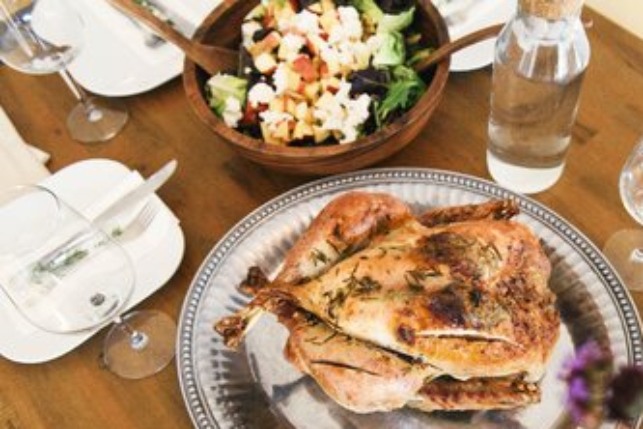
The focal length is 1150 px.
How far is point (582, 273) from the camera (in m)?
1.04
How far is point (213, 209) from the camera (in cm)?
113.0
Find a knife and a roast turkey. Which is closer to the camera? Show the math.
Knife: pixel (134, 196), depth ≈ 107.5 cm
Roast turkey: pixel (412, 304), depth ≈ 93.0 cm
Depths: 93.0 < 107.5
Closer: roast turkey
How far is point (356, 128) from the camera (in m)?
1.09
